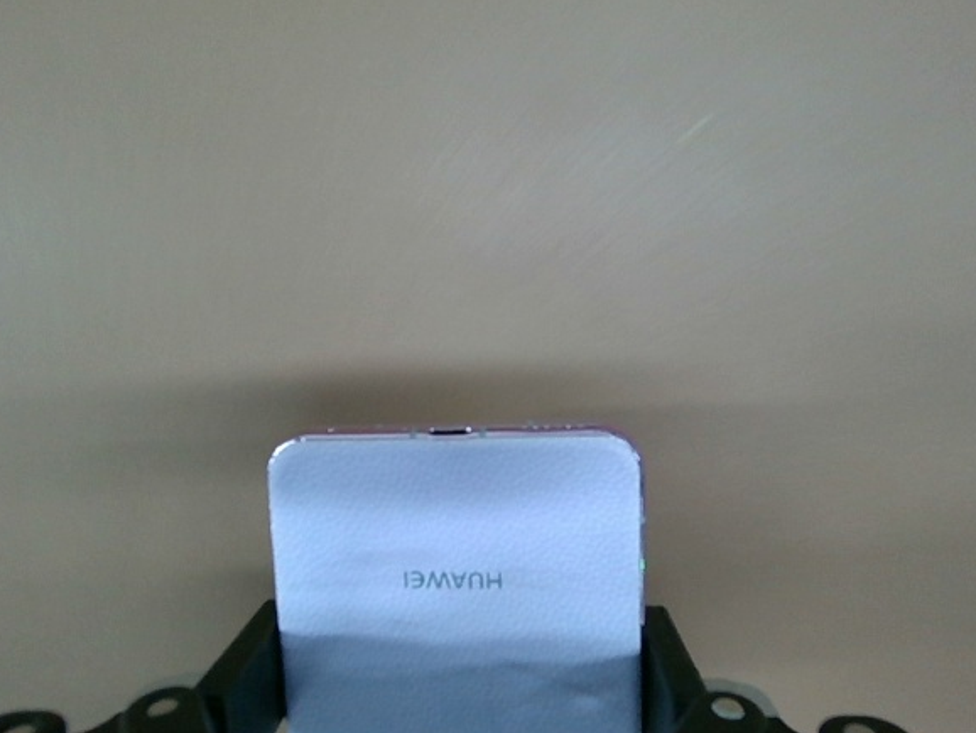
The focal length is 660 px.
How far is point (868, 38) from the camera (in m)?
0.18
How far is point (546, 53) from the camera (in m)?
0.18
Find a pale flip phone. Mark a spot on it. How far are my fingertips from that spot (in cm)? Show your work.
Where the fingertips would meet: pixel (465, 626), depth ≈ 16.4 cm
Pale flip phone: pixel (461, 566), depth ≈ 12.5 cm
Forward = object depth − fingertip depth = 12.5 − 16.4 = -3.9 cm
Right of the fingertips ≈ 0.2 cm
Down from the fingertips ≈ -2.6 cm
Total distance = √(forward² + right² + down²) = √((-3.9)² + 0.2² + (-2.6)²) = 4.7 cm
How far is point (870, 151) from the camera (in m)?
0.19
